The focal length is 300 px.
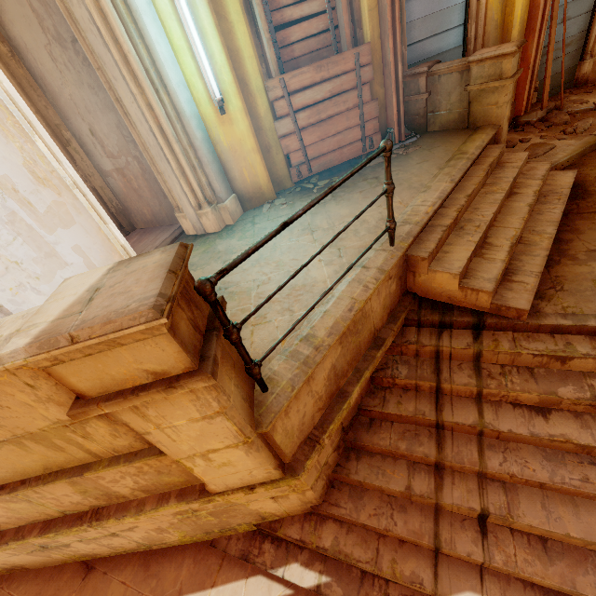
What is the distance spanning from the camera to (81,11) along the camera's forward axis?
3.09 m

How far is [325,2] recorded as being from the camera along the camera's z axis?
417 cm

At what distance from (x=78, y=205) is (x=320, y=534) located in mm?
3805

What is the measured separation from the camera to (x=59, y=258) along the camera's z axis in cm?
235

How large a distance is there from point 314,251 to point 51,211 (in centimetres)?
237

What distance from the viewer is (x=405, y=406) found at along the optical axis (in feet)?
9.91

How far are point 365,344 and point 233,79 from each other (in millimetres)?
3806

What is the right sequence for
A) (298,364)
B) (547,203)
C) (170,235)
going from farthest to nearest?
(170,235)
(547,203)
(298,364)

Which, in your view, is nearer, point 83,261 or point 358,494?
point 83,261

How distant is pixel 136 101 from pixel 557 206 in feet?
17.3

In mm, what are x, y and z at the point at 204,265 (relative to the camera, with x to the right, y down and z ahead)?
(-1225, -421, 3900)

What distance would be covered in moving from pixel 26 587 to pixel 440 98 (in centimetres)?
862

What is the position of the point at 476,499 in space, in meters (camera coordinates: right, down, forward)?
(1.55, 1.75, 2.59)

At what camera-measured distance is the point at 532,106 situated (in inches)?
222

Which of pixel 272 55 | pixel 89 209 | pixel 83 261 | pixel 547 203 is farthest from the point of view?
pixel 272 55

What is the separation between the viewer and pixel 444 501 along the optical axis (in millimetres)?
2635

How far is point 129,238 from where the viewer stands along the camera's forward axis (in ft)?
17.7

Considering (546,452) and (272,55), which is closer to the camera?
(546,452)

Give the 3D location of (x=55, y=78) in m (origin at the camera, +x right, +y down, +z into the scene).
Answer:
(-3.35, -3.02, 4.11)

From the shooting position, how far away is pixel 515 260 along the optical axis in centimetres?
320

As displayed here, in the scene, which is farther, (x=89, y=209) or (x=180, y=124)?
(x=180, y=124)

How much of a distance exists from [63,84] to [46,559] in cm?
588

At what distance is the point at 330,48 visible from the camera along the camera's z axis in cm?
448
